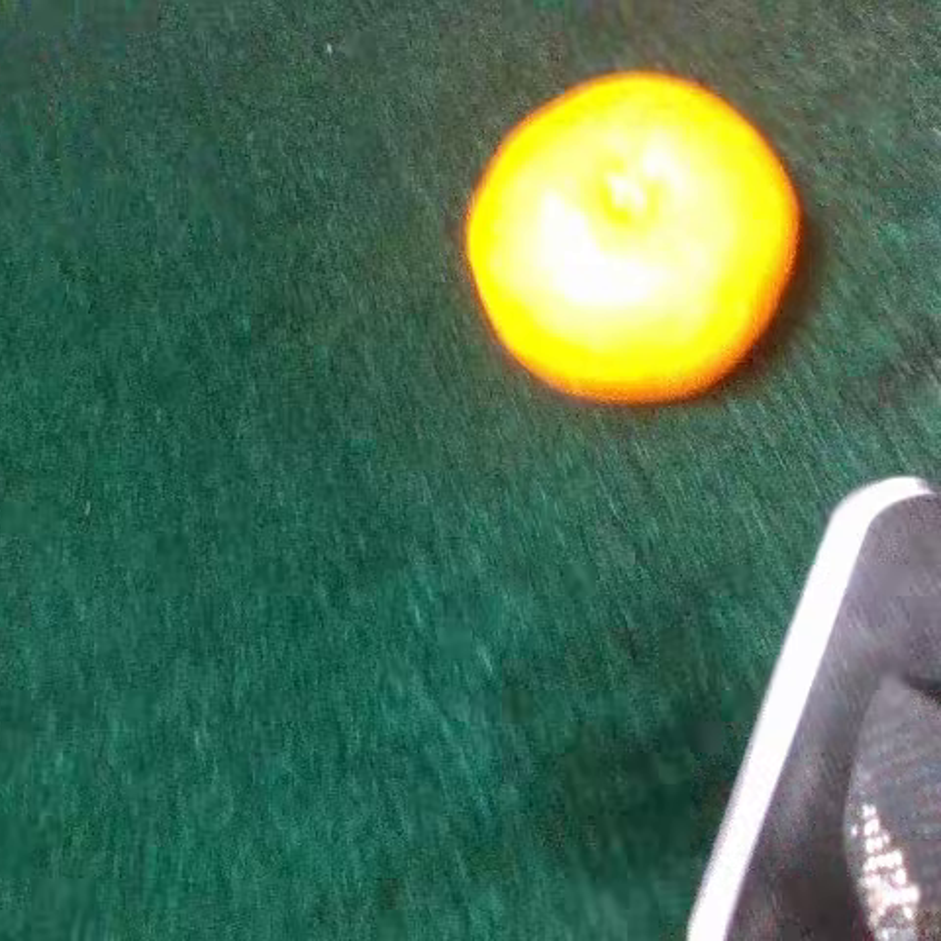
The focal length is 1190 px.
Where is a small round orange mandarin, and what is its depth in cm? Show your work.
Location: (634, 226)
Edges: (520, 126), (744, 351)
Size in pixels = √((744 - 520)² + (351 - 126)²) = 317 px
Actual size ≈ 7.5 cm
Depth = focal length × actual size / size in pixels = 1190 × 7.5 / 317 = 28.2 cm
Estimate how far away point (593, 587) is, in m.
0.312
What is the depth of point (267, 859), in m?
0.315
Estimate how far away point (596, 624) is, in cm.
31.0
